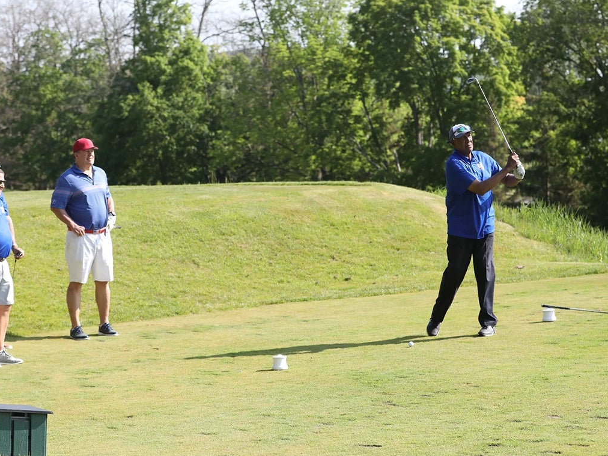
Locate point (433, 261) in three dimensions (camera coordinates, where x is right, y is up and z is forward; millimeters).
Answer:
(2660, -679, 39110)

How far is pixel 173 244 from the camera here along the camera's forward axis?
3730 centimetres

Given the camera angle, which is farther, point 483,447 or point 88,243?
point 88,243

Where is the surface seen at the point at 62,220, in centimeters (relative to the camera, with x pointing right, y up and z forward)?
(-273, 9, 2156)

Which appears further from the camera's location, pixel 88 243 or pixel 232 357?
pixel 88 243

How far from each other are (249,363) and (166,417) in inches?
174

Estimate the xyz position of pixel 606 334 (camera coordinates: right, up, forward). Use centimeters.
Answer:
(271, -95, 1703)

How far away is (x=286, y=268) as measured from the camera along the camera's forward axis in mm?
36814

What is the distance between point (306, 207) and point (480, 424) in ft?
110

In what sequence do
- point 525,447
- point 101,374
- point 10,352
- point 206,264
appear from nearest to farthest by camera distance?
point 525,447 → point 101,374 → point 10,352 → point 206,264

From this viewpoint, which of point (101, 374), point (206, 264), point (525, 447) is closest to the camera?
point (525, 447)

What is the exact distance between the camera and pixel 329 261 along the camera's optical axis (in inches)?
1503

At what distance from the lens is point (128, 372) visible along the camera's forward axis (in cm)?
1651

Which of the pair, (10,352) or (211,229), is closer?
(10,352)

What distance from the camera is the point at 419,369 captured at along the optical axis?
49.2 ft

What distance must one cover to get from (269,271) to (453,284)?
1754cm

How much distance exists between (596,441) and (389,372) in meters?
5.15

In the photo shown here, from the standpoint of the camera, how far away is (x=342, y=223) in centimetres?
4281

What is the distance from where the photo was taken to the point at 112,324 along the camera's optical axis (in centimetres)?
2583

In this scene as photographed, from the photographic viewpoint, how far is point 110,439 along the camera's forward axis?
37.2 feet

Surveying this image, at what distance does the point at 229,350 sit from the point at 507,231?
26.4 meters

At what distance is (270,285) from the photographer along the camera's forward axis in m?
34.5

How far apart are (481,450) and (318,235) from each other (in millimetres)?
31127
